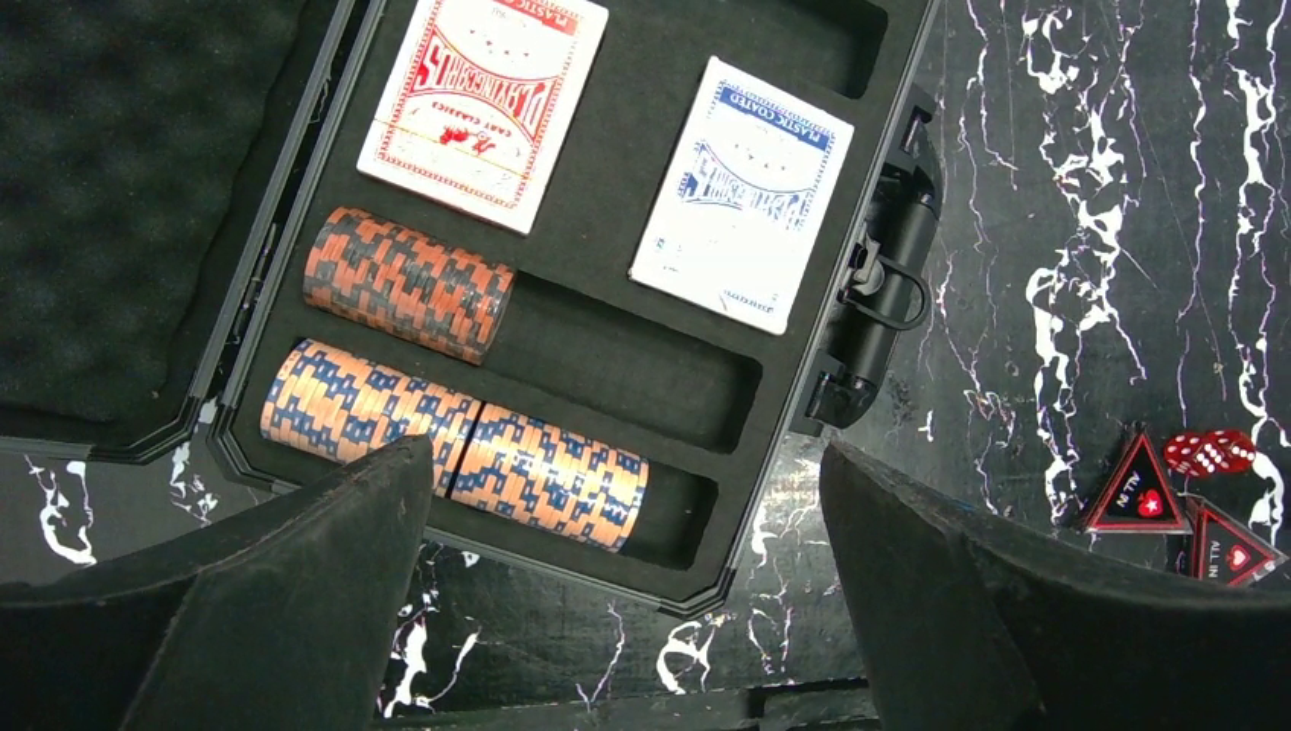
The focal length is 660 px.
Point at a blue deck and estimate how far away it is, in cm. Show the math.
Location: (742, 191)
Edge pixels: (704, 307), (785, 93)
Size in the image = sqrt((785 - 704)^2 + (307 - 93)^2) = 229 px
Physical size: about 9.0 cm
Distance = focal length * physical size / size in the image = 660 * 9.0 / 229 = 25.9 cm
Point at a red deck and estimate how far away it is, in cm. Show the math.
Location: (481, 107)
Edge pixels: (397, 58), (569, 123)
Size in the image = sqrt((569 - 397)^2 + (123 - 58)^2) = 184 px
Physical size: about 6.5 cm
Distance = focal length * physical size / size in the image = 660 * 6.5 / 184 = 23.3 cm
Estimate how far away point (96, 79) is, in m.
0.203
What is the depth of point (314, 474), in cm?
24.3
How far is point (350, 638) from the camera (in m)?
0.107
